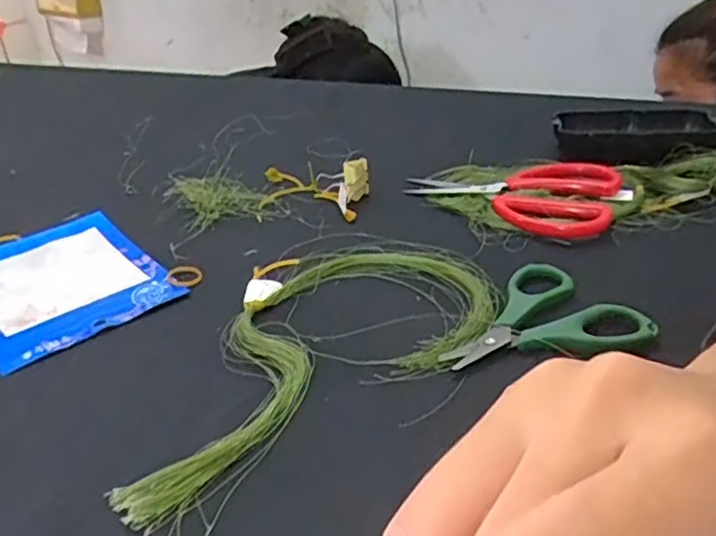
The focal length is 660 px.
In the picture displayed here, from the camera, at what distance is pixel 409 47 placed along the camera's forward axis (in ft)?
4.406

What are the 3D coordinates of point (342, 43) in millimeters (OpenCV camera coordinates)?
(-23, -325, 949)

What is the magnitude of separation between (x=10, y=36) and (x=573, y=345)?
2.670m

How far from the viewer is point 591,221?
0.390 metres

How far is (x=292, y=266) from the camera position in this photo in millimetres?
383

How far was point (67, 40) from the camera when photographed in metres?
1.693

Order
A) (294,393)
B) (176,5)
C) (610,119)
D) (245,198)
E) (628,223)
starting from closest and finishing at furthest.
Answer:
(294,393) → (628,223) → (245,198) → (610,119) → (176,5)

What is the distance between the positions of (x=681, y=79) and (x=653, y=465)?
0.864 m

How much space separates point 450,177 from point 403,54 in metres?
0.972

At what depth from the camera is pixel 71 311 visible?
1.163 ft

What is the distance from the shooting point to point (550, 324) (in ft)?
1.028

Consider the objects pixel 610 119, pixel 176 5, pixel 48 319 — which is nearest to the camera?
pixel 48 319

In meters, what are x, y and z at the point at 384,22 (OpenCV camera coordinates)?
(0.055, -0.505, 1.345)

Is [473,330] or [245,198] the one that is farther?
[245,198]

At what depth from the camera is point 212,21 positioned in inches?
63.38

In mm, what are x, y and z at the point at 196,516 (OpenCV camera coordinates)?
(-58, 90, 236)

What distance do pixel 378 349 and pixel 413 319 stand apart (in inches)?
1.03

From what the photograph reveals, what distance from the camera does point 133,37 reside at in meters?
1.722

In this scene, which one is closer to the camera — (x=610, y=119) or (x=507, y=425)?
(x=507, y=425)

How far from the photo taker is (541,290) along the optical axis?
0.338m

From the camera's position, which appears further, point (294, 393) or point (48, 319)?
point (48, 319)

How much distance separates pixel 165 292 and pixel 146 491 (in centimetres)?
14.4

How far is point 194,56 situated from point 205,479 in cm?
162.6
